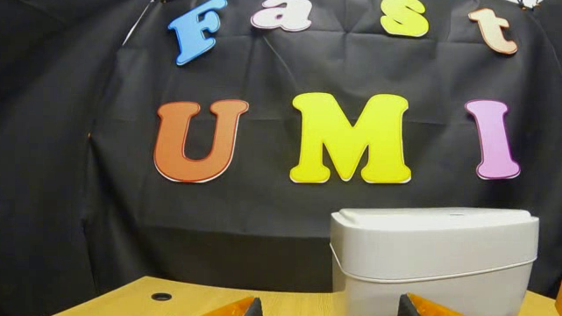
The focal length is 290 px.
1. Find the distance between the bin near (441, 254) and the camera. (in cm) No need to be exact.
16
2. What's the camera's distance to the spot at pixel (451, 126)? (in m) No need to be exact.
0.71
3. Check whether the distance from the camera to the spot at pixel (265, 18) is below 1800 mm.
Yes
